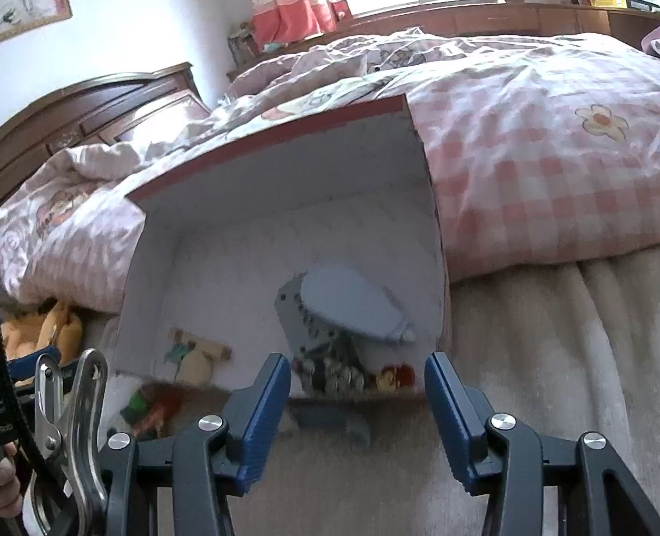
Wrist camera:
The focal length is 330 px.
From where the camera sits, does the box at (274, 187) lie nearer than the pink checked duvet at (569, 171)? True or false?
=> false
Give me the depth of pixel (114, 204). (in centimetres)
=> 45.3 centimetres
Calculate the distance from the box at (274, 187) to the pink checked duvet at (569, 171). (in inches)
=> 9.2 inches
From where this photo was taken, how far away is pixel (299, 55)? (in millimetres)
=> 1044 millimetres
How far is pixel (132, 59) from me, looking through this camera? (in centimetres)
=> 126.1 centimetres
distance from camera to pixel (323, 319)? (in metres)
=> 0.207 metres
